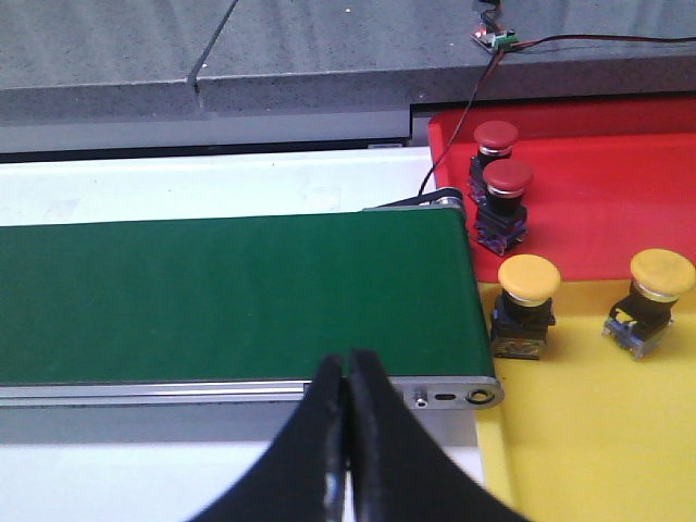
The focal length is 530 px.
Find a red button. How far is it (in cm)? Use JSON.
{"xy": [492, 135], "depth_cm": 45.8}
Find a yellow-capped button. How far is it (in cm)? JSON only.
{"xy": [527, 276], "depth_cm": 34.0}
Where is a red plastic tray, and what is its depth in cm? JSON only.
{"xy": [610, 195], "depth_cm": 50.2}
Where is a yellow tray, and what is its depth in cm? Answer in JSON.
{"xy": [588, 439], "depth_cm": 33.8}
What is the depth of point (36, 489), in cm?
34.8
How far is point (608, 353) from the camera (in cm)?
38.0
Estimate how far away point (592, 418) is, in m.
0.347
